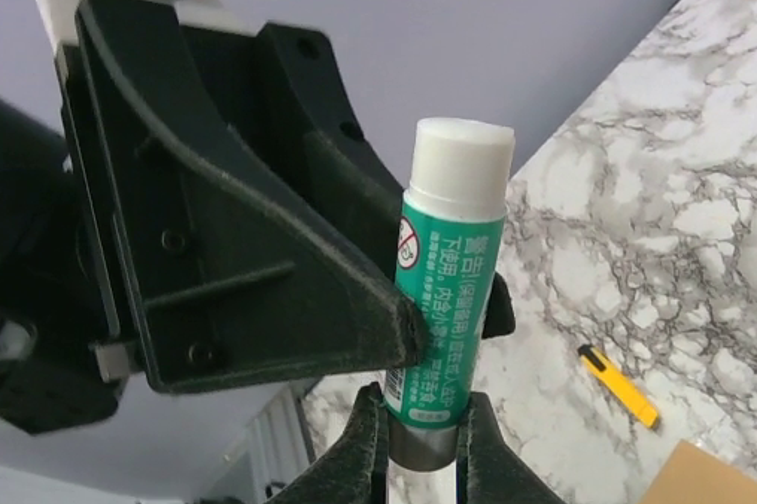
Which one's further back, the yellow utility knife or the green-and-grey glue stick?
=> yellow utility knife
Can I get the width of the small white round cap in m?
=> 0.017
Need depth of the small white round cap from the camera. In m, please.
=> 0.097
